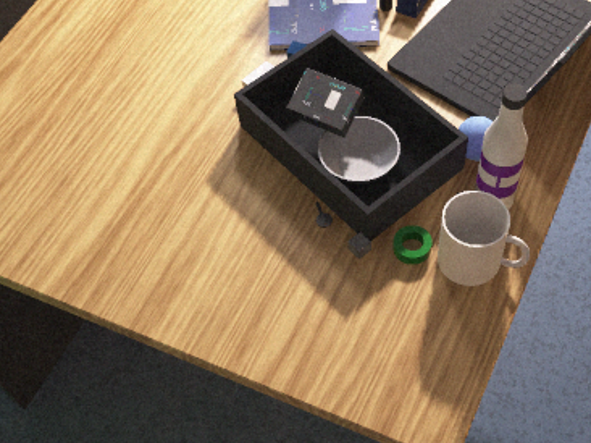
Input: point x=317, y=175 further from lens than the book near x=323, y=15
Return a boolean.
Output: false
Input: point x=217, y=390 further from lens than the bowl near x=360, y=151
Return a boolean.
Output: true
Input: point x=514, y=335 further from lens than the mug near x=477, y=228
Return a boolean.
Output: true
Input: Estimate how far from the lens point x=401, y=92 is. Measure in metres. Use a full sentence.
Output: Seen from the camera, point x=401, y=92 lies at a depth of 1.32 m.
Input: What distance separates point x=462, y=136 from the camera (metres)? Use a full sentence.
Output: Looking through the camera, point x=462, y=136 is about 1.26 m away.
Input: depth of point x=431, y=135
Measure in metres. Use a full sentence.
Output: Point x=431, y=135 appears at a camera distance of 1.32 m.
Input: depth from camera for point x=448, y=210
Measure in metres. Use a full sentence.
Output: Seen from the camera, point x=448, y=210 lies at a depth of 1.18 m.
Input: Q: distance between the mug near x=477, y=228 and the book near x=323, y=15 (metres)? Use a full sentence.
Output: Between the mug near x=477, y=228 and the book near x=323, y=15, the distance is 0.50 m.
